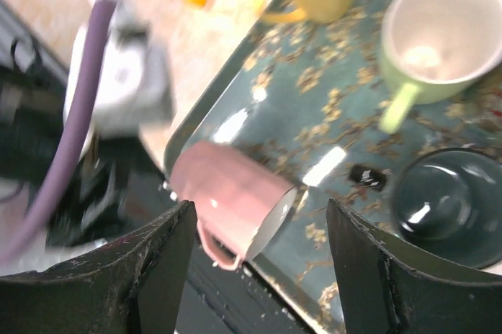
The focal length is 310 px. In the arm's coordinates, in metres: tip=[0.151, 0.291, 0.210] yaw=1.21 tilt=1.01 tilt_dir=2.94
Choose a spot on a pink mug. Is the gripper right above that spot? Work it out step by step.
Pink mug: at (243, 196)
Spot straight below the gripper: (309, 203)
Error right in the image: about -0.048 m
Error up in the image: about 0.005 m
Image right, in the arm's axes = (cos(yaw), sin(yaw)) = (cos(1.21), sin(1.21)) = (0.353, 0.936)
Image up, in the arm's axes = (-sin(yaw), cos(yaw)) = (-0.936, 0.353)
Move = error right * image right + error up * image up = -0.048 * (0.353, 0.936) + 0.005 * (-0.936, 0.353) = (-0.022, -0.043) m
Target = tip + move = (0.151, 0.291) + (-0.022, -0.043) = (0.129, 0.248) m
Distance to move = sqrt((-0.022)^2 + (-0.043)^2) = 0.048 m
Lined up (within 0.02 m)? 0.048 >= 0.02, so no
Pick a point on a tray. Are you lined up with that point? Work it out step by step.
Tray: at (291, 104)
Spot straight below the gripper: (309, 203)
Error right in the image: about -0.018 m
Error up in the image: about 0.109 m
Image right, in the arm's axes = (cos(yaw), sin(yaw)) = (cos(1.21), sin(1.21)) = (0.353, 0.936)
Image up, in the arm's axes = (-sin(yaw), cos(yaw)) = (-0.936, 0.353)
Move = error right * image right + error up * image up = -0.018 * (0.353, 0.936) + 0.109 * (-0.936, 0.353) = (-0.108, 0.022) m
Target = tip + move = (0.151, 0.291) + (-0.108, 0.022) = (0.043, 0.313) m
Distance to move = sqrt((-0.108)^2 + 0.022^2) = 0.110 m
Lined up (within 0.02 m)? 0.110 >= 0.02, so no
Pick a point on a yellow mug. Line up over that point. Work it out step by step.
Yellow mug: at (323, 4)
Spot straight below the gripper: (309, 203)
Error right in the image: about 0.023 m
Error up in the image: about 0.187 m
Image right, in the arm's axes = (cos(yaw), sin(yaw)) = (cos(1.21), sin(1.21)) = (0.353, 0.936)
Image up, in the arm's axes = (-sin(yaw), cos(yaw)) = (-0.936, 0.353)
Move = error right * image right + error up * image up = 0.023 * (0.353, 0.936) + 0.187 * (-0.936, 0.353) = (-0.167, 0.088) m
Target = tip + move = (0.151, 0.291) + (-0.167, 0.088) = (-0.016, 0.379) m
Distance to move = sqrt((-0.167)^2 + 0.088^2) = 0.189 m
Lined up before the move (within 0.02 m)? 0.189 >= 0.02, so no
